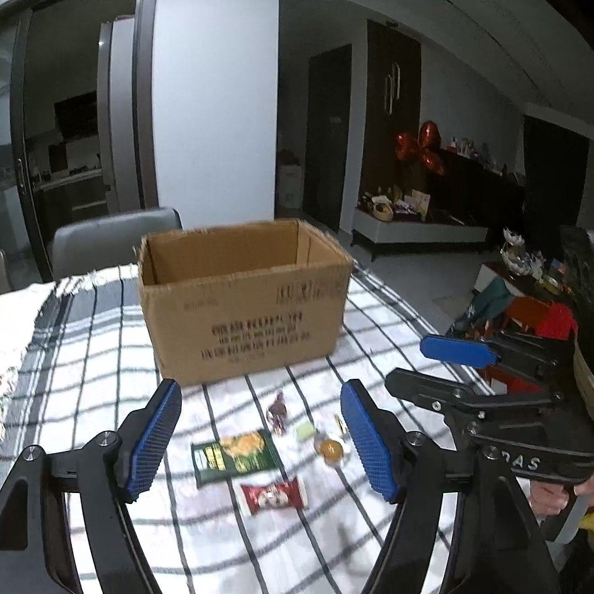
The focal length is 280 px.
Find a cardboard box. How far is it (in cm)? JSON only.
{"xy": [252, 298], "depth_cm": 28.3}
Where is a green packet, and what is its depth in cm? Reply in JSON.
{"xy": [242, 454], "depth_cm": 25.7}
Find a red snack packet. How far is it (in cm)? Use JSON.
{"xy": [278, 495], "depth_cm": 21.5}
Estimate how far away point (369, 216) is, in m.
2.19
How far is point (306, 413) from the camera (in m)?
0.31
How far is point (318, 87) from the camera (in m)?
2.42
